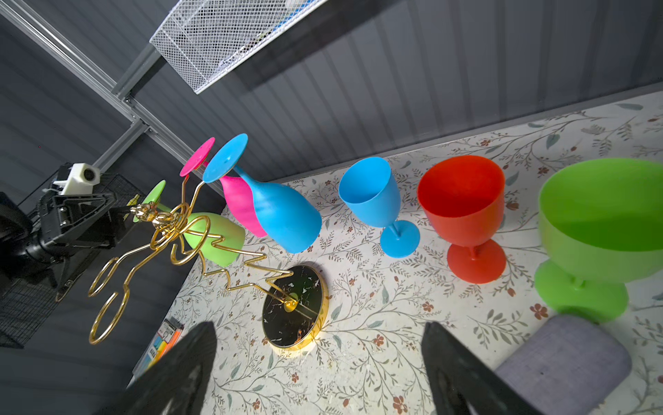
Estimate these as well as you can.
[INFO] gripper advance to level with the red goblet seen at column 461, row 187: 209 mm.
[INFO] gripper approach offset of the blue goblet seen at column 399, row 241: 296 mm.
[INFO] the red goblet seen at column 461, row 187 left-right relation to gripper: Right.
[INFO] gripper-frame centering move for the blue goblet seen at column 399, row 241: 155 mm to the right, 170 mm down.
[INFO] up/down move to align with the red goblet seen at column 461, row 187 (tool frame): 31 mm down.
